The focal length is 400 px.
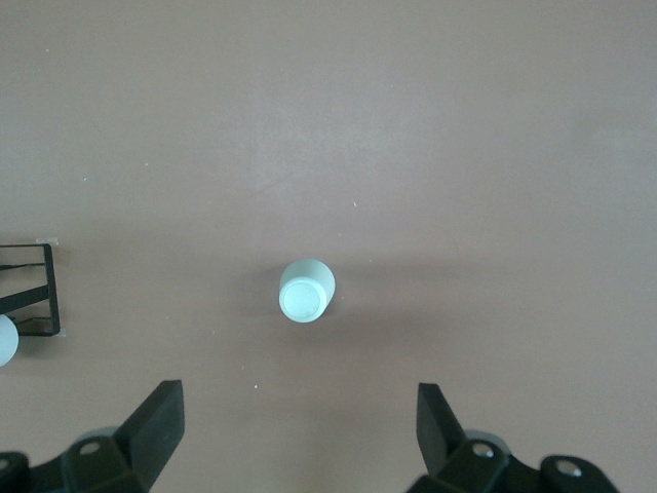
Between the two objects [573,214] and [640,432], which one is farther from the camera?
[640,432]

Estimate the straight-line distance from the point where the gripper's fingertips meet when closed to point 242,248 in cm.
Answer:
40.3

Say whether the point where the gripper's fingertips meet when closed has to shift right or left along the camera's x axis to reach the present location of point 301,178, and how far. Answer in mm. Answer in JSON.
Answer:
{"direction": "left", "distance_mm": 29}

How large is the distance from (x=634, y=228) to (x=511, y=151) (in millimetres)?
201

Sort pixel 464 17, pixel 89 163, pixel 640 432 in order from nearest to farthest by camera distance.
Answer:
pixel 464 17
pixel 89 163
pixel 640 432

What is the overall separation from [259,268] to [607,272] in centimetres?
48.0

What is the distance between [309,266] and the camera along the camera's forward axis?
20.31 inches

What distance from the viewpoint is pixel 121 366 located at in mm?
574

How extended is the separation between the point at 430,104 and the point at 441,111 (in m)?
0.018

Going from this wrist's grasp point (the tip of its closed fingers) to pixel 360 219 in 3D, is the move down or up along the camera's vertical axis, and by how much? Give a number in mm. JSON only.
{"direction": "up", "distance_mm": 99}

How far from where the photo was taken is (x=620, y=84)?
20.03 inches

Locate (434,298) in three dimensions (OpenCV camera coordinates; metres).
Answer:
(0.144, 0.070, 0.552)

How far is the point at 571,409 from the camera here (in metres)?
0.570

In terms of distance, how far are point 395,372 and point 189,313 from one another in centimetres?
30.5

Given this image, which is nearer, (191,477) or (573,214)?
(573,214)

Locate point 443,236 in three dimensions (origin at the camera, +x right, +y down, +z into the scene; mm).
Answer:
(153, -15, 540)

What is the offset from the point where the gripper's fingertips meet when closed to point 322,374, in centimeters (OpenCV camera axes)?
(-0.1, 12.2, 40.6)

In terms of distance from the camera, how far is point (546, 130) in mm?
518

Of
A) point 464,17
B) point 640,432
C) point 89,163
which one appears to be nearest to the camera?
point 464,17

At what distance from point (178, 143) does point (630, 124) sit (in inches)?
23.53

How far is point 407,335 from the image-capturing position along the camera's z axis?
1.838ft

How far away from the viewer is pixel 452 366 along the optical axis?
1.854ft

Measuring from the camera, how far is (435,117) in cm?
51.9

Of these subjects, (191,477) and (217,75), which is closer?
(217,75)

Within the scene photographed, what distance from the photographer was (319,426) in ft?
1.908

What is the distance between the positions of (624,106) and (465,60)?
0.217m

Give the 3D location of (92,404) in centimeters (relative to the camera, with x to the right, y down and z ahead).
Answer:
(-35.3, 23.1, 58.2)
